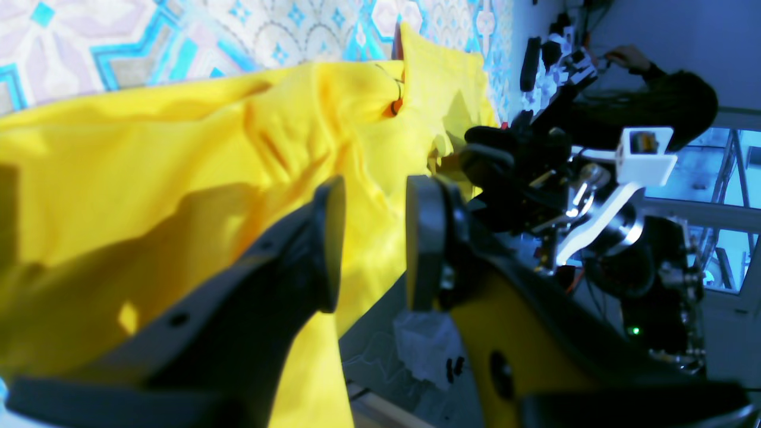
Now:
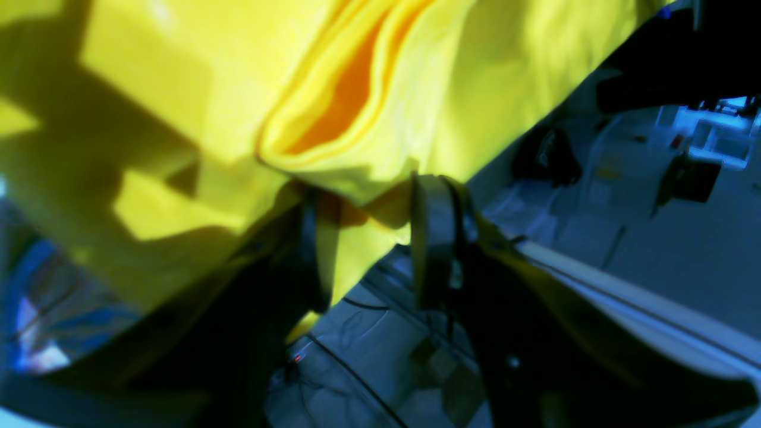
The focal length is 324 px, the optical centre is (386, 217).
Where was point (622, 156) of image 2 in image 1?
hidden
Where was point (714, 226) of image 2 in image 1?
hidden
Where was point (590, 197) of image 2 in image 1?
hidden
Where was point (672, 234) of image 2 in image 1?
hidden
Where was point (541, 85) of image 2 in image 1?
[373, 283]
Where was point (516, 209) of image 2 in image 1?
[425, 318]
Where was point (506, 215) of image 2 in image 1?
[417, 325]
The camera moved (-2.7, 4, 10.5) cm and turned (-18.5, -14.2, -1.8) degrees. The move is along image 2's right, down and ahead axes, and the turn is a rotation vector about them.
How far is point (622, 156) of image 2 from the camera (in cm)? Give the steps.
Match in image 1: hidden, so can't triangulate
Estimated depth ≈ 197.3 cm
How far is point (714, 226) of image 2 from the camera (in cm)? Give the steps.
Match in image 1: hidden, so can't triangulate
Estimated depth ≈ 185.1 cm
